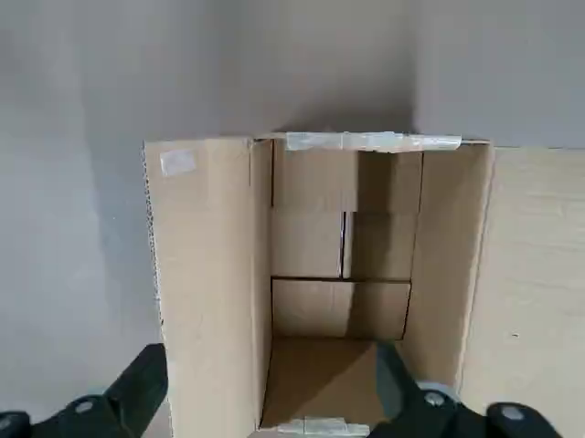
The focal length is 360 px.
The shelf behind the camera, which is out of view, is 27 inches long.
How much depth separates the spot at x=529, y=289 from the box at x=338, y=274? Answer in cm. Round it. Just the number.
21
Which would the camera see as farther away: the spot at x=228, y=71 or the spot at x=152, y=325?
spot at x=152, y=325
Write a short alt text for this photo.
An open, empty cardboard box on a plain grey surface, seen from above between two black gripper fingers.
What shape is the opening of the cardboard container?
The opening is roughly rectangular.
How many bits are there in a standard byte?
eight bits
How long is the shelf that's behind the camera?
The shelf is 27 inches long.
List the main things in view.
cardboard box, clear tape, gripper fingers, grey surface
